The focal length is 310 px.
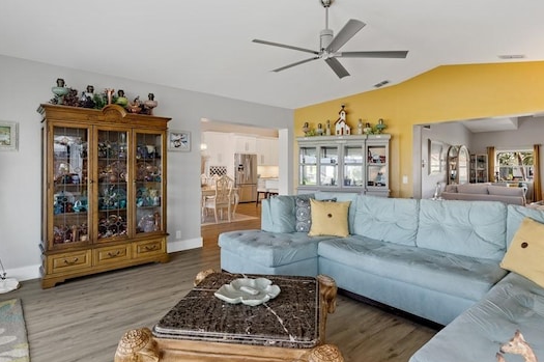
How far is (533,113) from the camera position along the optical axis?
435cm

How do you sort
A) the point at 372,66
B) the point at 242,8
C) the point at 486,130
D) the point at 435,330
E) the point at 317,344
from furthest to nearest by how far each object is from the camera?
the point at 486,130 > the point at 372,66 > the point at 242,8 > the point at 435,330 > the point at 317,344

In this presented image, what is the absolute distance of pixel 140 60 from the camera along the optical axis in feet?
13.0

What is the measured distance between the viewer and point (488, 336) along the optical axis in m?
1.53

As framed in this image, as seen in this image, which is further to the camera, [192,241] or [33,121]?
[192,241]

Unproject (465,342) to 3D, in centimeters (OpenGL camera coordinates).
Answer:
(93, -78, -147)

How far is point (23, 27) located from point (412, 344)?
4481 mm

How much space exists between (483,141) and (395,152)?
771 cm

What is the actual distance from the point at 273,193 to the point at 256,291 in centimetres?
936

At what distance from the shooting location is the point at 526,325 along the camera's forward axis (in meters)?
1.63

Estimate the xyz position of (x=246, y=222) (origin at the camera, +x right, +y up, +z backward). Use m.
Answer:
(-0.63, -1.02, -7.69)

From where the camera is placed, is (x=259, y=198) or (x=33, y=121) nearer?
(x=33, y=121)

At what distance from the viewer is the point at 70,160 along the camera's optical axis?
3.84m

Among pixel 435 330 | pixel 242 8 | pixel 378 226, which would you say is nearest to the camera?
pixel 435 330

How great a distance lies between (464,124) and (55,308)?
1121 centimetres

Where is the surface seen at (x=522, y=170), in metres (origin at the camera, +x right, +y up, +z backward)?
(8.61, 0.35, -10.40)

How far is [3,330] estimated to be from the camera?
2.60 m

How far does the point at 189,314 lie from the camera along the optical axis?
5.83 ft

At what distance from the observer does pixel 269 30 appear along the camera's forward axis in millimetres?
3465

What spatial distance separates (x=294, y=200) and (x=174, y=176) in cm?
205

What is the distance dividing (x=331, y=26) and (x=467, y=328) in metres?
3.12

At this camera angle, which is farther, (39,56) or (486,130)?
(486,130)

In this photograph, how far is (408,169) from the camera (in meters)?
5.55
